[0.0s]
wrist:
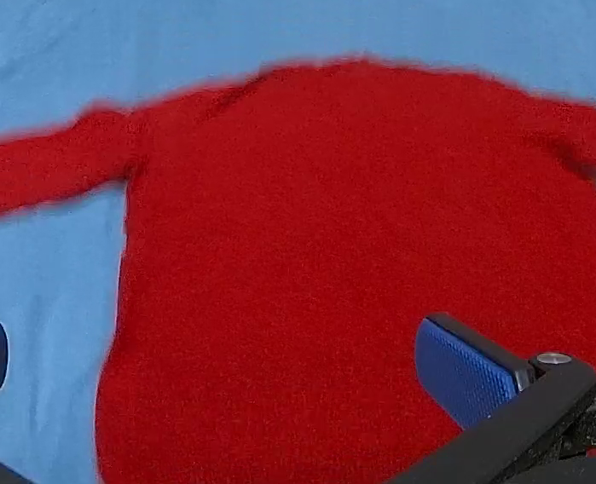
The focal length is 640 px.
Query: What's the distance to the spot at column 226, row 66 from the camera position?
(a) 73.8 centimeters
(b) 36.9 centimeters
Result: a
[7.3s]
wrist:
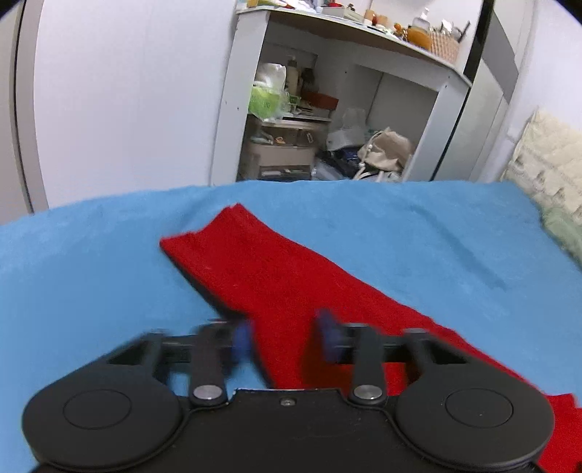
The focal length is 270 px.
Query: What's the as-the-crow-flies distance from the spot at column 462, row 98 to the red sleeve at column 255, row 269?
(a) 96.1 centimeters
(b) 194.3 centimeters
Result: a
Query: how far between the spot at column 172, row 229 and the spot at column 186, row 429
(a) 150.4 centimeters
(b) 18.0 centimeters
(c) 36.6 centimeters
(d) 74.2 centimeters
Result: b
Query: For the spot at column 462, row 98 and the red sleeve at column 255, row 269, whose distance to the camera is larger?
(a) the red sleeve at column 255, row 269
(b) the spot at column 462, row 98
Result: b
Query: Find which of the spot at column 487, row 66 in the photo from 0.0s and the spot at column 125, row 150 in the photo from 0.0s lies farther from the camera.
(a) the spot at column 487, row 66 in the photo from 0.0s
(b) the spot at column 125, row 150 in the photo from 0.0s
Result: a
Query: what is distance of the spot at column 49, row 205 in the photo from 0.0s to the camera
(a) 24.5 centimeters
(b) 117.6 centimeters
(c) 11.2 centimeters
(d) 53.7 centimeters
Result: d
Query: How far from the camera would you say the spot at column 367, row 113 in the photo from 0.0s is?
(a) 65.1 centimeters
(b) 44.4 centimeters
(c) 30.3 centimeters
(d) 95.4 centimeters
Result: a
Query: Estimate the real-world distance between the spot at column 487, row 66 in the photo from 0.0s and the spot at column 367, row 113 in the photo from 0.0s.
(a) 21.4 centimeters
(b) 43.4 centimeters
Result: a
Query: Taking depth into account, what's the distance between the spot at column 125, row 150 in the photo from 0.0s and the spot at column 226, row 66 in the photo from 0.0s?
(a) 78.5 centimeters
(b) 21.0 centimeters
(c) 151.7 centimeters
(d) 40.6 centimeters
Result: b
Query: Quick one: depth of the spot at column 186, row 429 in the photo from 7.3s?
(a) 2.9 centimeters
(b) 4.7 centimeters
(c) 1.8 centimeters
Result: b
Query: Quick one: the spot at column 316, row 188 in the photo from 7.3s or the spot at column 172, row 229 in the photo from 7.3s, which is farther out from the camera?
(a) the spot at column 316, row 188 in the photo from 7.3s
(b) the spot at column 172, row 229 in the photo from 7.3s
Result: a
